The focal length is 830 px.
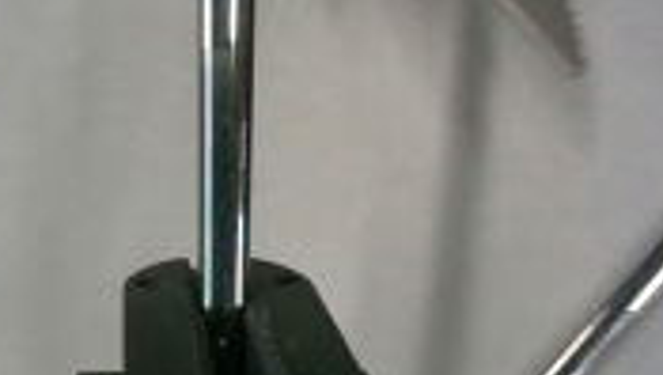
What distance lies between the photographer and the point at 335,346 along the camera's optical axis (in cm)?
8.4

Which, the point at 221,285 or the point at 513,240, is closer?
the point at 221,285

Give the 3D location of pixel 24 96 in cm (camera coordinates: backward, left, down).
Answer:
(-19.0, 7.3, -2.3)

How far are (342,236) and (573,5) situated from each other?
0.222 ft

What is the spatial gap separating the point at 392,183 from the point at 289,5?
4.9 cm

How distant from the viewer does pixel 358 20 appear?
7.51 inches

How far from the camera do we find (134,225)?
17.6cm

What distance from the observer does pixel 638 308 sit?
0.164 meters

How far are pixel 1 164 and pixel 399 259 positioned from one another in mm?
93

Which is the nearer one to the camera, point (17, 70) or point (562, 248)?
point (562, 248)

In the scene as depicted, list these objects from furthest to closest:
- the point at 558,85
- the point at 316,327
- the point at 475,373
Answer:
the point at 558,85 > the point at 475,373 > the point at 316,327

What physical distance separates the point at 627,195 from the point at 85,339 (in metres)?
0.110

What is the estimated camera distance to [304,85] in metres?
0.186

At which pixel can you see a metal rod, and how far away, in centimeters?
(221,43), 8.9 centimeters

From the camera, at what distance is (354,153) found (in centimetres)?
17.9

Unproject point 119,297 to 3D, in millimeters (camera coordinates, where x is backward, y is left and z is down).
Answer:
(-171, 45, 23)

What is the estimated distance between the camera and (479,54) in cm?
18.5

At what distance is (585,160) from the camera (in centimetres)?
17.5
